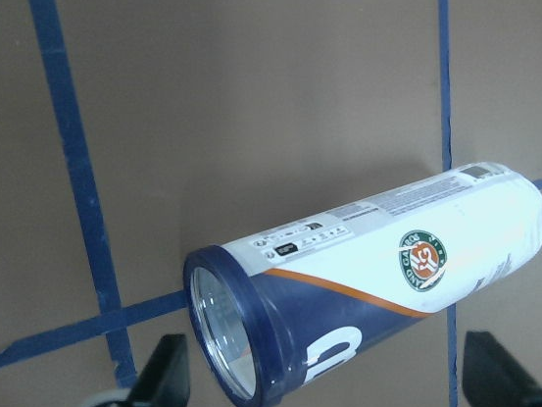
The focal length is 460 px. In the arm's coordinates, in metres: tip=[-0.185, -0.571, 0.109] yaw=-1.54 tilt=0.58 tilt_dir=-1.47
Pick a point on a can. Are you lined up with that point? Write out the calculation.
Can: at (289, 299)
Going straight down, the gripper lands at: (286, 318)
Error right in the image ≈ 0.003 m
Error up in the image ≈ 0.007 m
Image right, in the arm's axes = (cos(yaw), sin(yaw)) = (cos(-1.54), sin(-1.54)) = (0.031, -1.000)
Image up, in the arm's axes = (-sin(yaw), cos(yaw)) = (1.000, 0.031)
Move = error right × image right + error up × image up = 0.003 × (0.031, -1.000) + 0.007 × (1.000, 0.031) = (0.007, -0.003) m
Goal = tip + move = (-0.185, -0.571) + (0.007, -0.003) = (-0.178, -0.574) m
Length of the move = √(0.007² + (-0.003)²) = 0.008 m
Lined up (within 0.02 m)? 0.008 < 0.02, so yes
